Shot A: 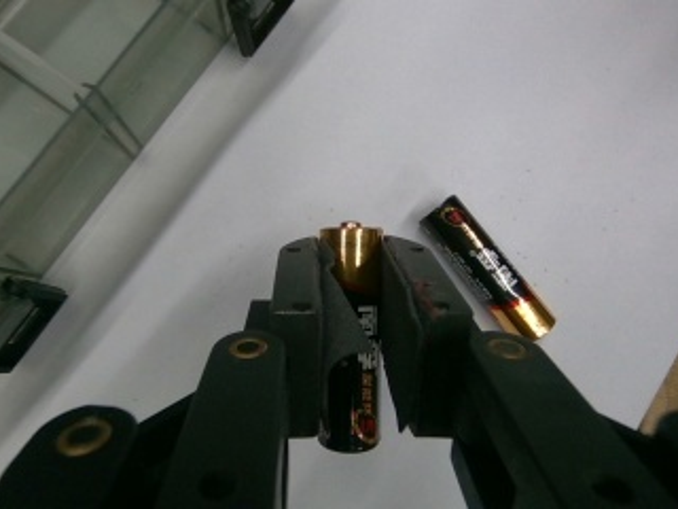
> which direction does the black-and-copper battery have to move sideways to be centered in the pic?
left
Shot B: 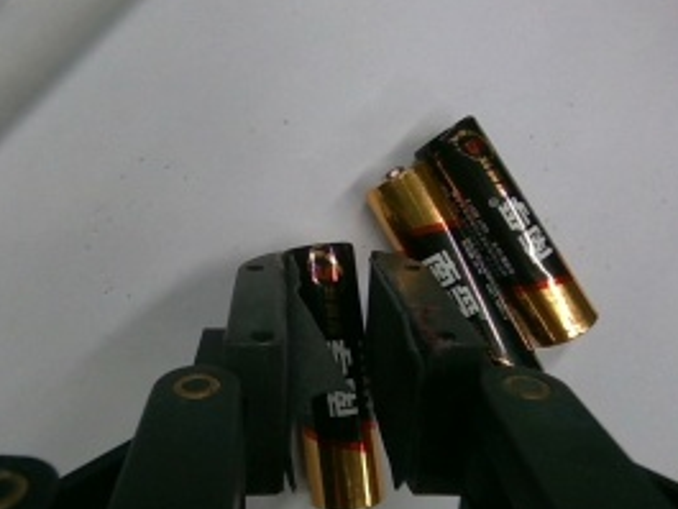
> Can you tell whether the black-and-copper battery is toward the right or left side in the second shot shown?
right
